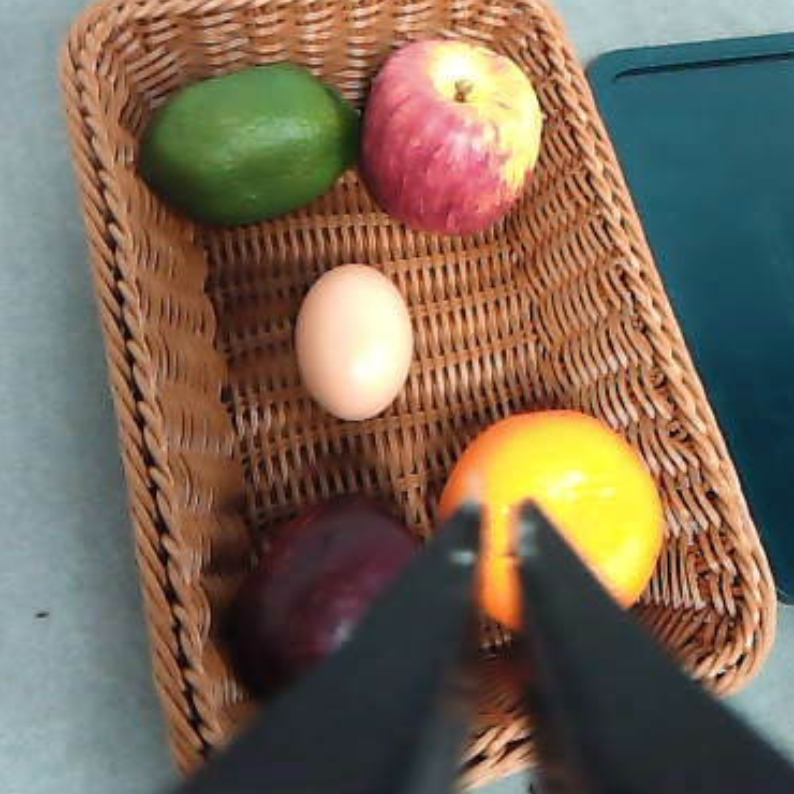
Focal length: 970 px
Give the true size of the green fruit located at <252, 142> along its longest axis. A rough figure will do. About 8 centimetres
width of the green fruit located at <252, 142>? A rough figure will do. About 6 centimetres
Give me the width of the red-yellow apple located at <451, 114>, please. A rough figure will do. About 7 centimetres
